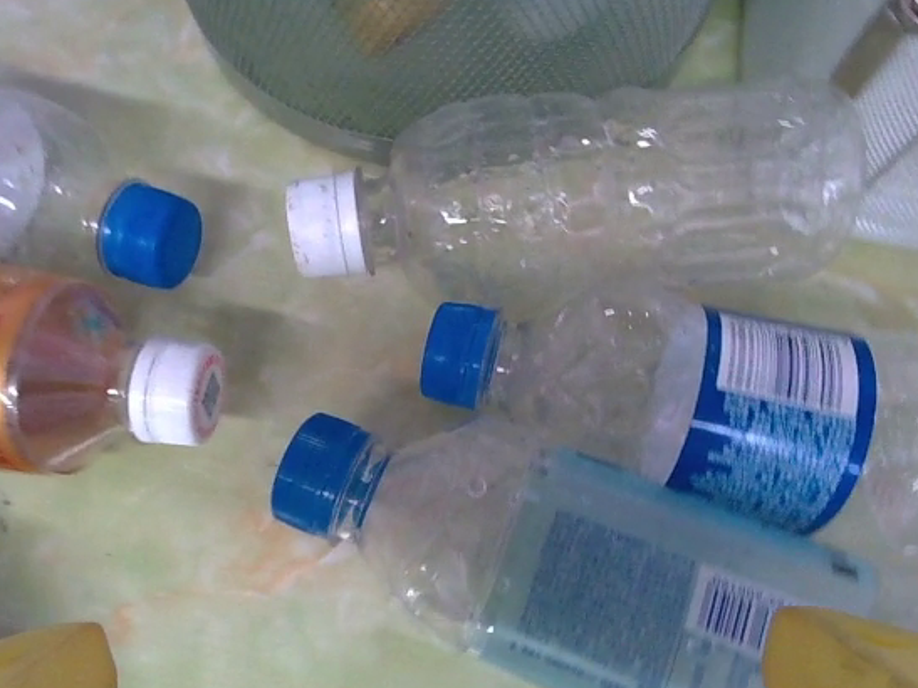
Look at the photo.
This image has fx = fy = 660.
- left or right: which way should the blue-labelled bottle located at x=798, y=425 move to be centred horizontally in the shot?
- Left
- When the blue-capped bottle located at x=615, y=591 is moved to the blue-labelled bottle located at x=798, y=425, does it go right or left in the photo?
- Right
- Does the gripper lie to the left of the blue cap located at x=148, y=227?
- No
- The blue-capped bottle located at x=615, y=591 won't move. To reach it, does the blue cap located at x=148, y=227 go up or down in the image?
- Down
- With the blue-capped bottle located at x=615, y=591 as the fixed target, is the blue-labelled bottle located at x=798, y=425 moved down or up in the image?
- Down
